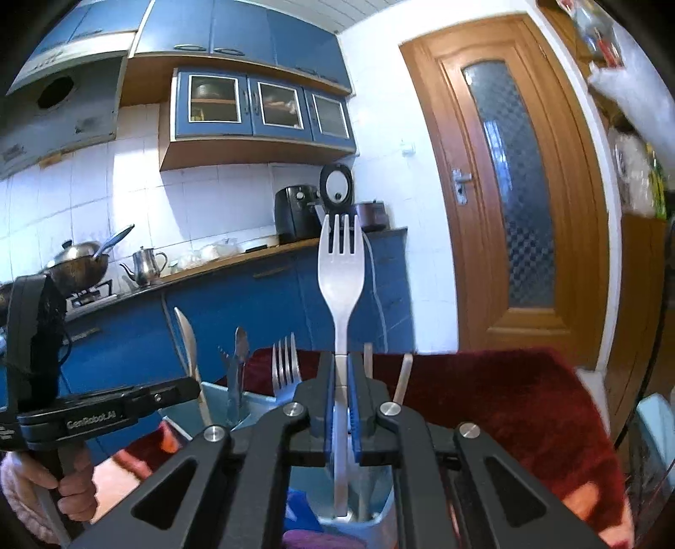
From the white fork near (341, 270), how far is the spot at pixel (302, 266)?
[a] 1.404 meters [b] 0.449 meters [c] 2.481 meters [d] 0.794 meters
d
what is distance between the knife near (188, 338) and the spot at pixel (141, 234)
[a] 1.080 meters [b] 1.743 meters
a
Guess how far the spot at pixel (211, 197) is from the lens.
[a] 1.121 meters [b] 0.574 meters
a
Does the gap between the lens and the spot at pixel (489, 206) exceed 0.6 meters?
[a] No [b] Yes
b
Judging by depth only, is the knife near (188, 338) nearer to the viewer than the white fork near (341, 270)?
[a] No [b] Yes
a
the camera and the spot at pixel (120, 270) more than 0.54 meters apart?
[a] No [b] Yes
b
